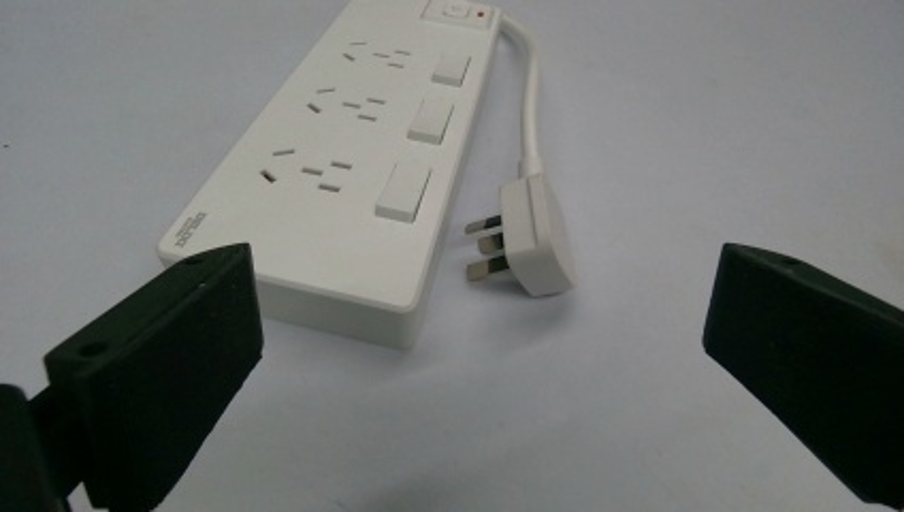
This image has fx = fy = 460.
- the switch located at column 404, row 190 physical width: 1.3 cm
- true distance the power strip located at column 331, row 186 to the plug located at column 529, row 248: 7.5 cm
